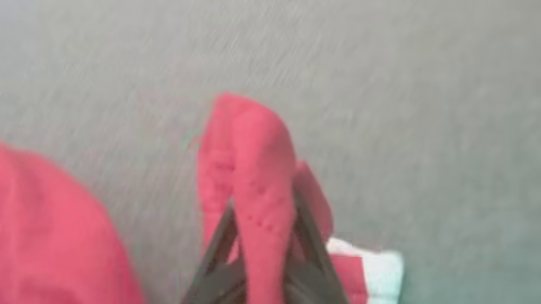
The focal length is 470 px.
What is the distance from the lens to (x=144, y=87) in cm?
22.5

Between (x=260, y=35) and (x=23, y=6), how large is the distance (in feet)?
0.64

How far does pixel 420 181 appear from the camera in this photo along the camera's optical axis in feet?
0.51

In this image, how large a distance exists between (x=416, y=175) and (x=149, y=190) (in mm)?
101

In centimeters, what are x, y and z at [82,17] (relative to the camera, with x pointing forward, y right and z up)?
(28.6, -11.5, 8.2)

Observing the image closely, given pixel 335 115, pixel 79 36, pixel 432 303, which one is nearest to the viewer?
pixel 432 303

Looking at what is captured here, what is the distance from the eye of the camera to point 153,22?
10.21 inches

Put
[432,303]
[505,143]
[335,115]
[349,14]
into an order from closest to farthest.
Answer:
1. [432,303]
2. [505,143]
3. [335,115]
4. [349,14]

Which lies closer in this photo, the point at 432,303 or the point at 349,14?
the point at 432,303

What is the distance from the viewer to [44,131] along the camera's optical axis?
226 millimetres

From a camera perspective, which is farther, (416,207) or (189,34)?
(189,34)

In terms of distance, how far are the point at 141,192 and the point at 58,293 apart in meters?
0.06

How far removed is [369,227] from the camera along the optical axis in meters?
0.15

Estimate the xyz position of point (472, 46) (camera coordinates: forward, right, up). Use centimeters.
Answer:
(18.6, 7.8, 4.1)

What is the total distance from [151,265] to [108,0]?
19.1cm

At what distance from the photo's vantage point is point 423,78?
0.18m

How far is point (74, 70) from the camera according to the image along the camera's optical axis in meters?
0.25

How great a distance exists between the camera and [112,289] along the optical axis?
127mm

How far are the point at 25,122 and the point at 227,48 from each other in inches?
4.29

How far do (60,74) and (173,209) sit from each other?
12.4 centimetres

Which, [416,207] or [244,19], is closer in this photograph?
[416,207]

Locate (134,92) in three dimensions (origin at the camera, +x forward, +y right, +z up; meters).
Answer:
(0.224, -0.065, 0.028)

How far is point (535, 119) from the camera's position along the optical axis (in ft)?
0.52
